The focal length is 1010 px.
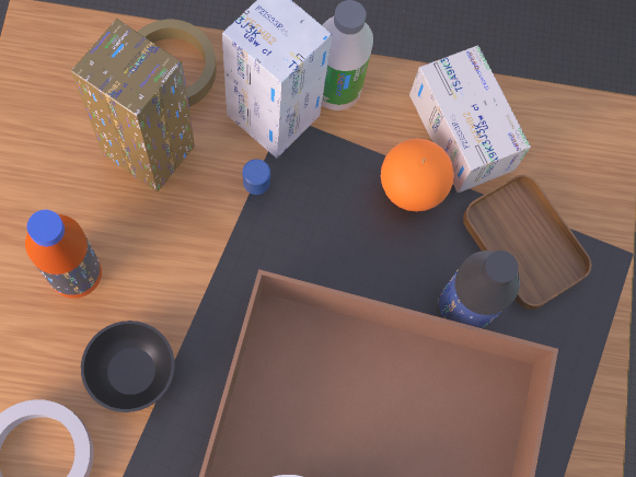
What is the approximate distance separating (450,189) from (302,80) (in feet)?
0.749

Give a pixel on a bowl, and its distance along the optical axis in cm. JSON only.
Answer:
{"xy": [127, 367], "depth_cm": 100.9}

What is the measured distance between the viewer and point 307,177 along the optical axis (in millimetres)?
1084

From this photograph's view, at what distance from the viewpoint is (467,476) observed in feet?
3.277

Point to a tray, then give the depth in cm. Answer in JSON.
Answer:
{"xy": [530, 239], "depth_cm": 107.6}

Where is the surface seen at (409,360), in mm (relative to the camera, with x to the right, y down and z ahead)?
(94, 125, 1029)

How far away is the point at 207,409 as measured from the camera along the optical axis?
1.006 meters

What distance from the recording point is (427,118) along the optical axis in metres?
1.090

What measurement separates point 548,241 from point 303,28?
1.176 feet

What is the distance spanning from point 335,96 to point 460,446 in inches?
15.27

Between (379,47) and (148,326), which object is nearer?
(148,326)

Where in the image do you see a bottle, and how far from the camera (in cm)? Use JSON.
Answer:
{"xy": [481, 289], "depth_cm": 91.7}

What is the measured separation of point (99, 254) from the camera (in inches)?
41.16

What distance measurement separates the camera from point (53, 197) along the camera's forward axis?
3.479 feet

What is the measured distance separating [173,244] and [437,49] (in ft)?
3.944

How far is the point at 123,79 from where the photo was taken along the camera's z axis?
889 millimetres

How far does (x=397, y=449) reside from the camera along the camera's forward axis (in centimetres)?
100.3

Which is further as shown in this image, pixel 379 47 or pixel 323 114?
pixel 379 47

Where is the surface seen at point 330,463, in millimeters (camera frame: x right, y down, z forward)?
(12, 222, 995)
